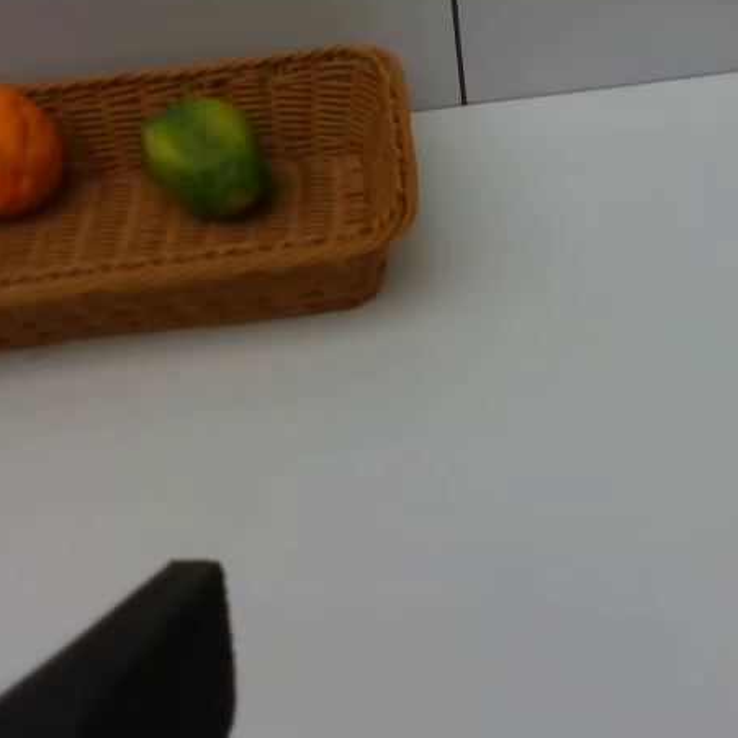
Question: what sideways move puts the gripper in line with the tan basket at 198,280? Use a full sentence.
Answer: The off-center distance of the tan basket at 198,280 from the gripper centerline is 151 millimetres left.

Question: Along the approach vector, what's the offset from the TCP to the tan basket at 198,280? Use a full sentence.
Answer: The approach-axis offset between the TCP and the tan basket at 198,280 is 358 millimetres.

